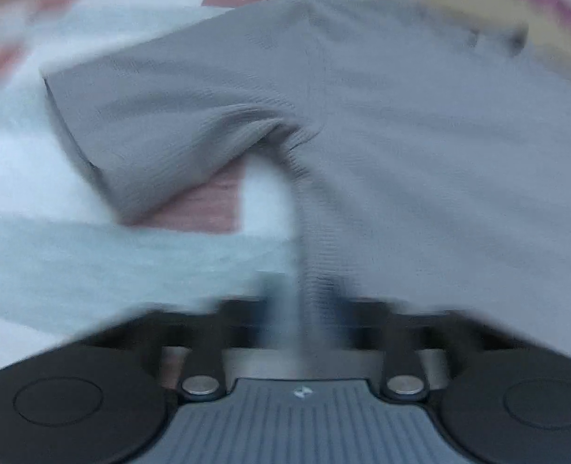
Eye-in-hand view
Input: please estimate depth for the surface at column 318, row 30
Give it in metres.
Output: 0.288 meters.
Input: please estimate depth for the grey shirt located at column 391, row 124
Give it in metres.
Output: 0.244 meters.
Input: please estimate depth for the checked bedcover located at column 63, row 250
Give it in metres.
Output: 0.167 meters.
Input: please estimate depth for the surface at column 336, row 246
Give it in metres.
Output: 0.187 meters.
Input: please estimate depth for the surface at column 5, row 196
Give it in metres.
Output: 0.171 meters.
